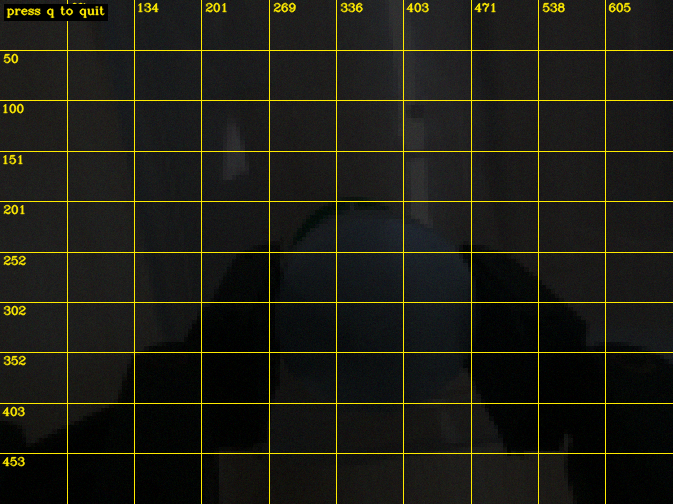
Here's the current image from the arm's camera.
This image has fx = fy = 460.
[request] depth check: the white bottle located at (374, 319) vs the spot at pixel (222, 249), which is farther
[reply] The spot at pixel (222, 249).
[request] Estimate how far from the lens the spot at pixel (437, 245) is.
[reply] 84 millimetres.
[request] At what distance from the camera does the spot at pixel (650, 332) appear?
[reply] 196 millimetres.
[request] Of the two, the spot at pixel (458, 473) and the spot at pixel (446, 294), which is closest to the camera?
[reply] The spot at pixel (446, 294).
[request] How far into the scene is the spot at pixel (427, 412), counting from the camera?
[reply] 199 millimetres.
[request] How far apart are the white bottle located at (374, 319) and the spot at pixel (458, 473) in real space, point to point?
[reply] 154 millimetres.
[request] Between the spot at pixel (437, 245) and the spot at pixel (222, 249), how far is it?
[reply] 123 millimetres.
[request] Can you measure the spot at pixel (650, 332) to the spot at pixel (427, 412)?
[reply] 101 millimetres.
